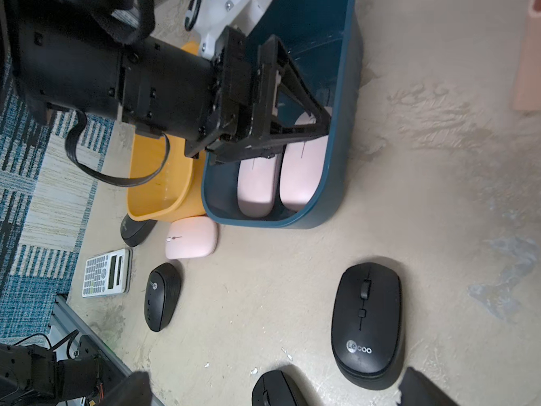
<question>If the arm picks up objects in order from the right of the image to the left, which does it grab first, the white logo near [352, 347] or the black oval mouse near [163, 284]?</question>
<answer>The white logo</answer>
<question>If the photo were cut vertically halfway between the white logo near [352, 347] and the black oval mouse near [163, 284], would the black oval mouse near [163, 284] be on the left or right piece?</question>
<answer>Left</answer>
<question>If you ran a tape measure from the lens to each object, which of the white logo near [352, 347] or the black oval mouse near [163, 284] would give the smaller reading?</question>
<answer>The white logo</answer>
<question>Moving at the same steady speed straight from the camera, which could the gripper reach first, the black oval mouse near [163, 284] or the white logo near [352, 347]?</question>
<answer>The white logo</answer>
